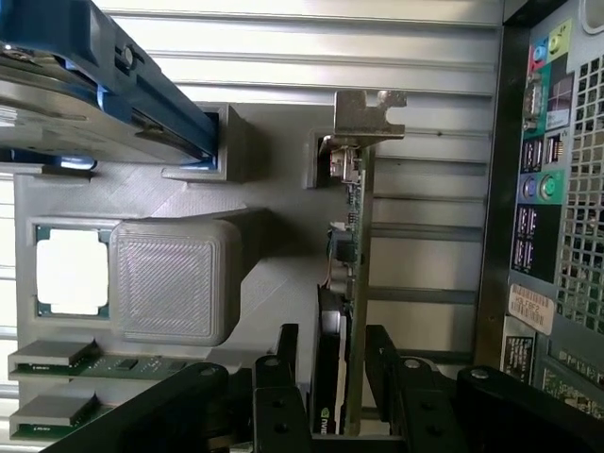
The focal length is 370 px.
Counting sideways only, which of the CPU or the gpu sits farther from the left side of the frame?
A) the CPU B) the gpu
B
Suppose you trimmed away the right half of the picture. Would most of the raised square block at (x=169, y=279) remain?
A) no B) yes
B
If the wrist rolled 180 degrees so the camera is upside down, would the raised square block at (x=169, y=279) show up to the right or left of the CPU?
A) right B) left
B
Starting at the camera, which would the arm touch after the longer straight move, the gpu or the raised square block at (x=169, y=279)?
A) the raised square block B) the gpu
B
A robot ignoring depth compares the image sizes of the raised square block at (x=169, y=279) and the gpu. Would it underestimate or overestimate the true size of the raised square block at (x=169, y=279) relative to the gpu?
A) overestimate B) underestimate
A
